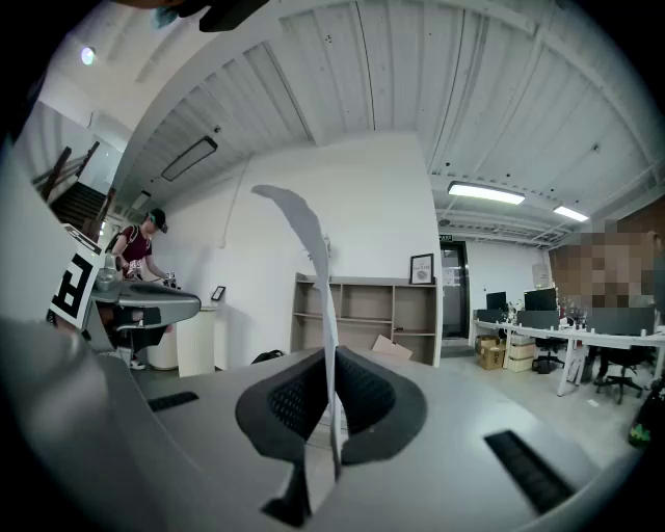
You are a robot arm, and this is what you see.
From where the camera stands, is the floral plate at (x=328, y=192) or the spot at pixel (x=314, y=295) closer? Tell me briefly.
There isn't a floral plate in this view.

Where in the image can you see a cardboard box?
(x=396, y=348)

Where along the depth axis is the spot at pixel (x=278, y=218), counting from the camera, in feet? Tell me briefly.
From where the picture was taken, the spot at pixel (x=278, y=218) is about 4.6 feet away.

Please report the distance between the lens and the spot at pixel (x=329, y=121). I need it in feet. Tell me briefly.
From the lens, the spot at pixel (x=329, y=121) is about 4.6 feet away.

